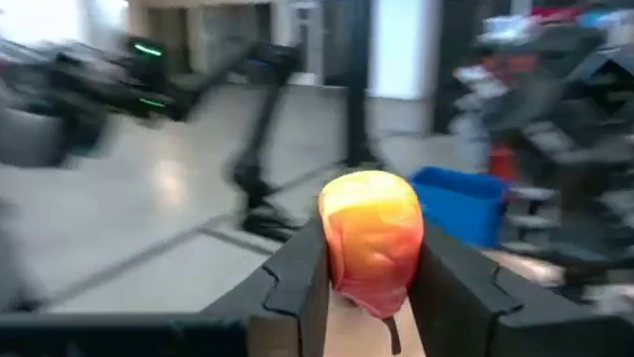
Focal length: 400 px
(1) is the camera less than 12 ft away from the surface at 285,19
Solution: no
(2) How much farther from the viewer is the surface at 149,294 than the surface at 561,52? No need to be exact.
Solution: 6 ft
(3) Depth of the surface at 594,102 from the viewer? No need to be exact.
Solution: 1 ft
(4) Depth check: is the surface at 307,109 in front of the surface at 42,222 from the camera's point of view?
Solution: no
